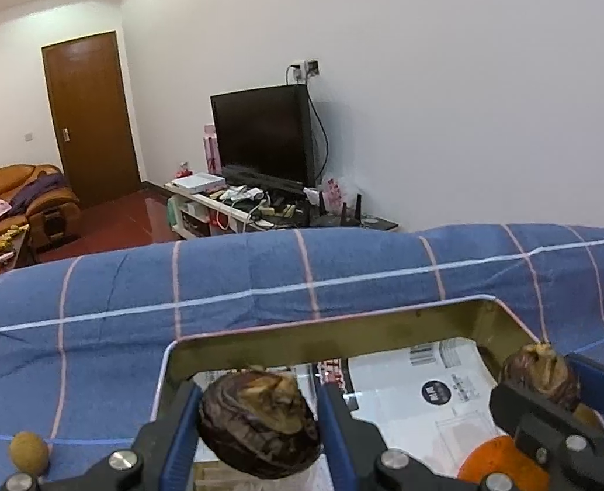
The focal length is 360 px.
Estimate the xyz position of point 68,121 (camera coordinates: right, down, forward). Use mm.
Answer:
(-2513, -1499, 3211)

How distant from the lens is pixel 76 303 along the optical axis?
21.6 centimetres

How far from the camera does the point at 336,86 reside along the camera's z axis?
1.400 meters

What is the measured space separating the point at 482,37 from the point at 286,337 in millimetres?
1136

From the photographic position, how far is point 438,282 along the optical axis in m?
0.236

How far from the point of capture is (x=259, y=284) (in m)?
0.230

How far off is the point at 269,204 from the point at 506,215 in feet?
3.071

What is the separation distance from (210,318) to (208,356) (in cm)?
3.5

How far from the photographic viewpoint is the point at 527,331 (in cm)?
16.8

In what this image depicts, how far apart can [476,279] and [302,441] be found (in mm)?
194

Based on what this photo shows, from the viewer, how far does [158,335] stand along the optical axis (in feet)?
0.692

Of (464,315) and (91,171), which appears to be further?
(91,171)

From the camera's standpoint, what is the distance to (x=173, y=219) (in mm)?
2414

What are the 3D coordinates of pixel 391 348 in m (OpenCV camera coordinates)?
(0.057, 0.062, 0.211)

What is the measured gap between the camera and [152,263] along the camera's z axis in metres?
0.238

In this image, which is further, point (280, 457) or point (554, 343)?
point (554, 343)

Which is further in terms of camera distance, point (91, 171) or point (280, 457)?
point (91, 171)
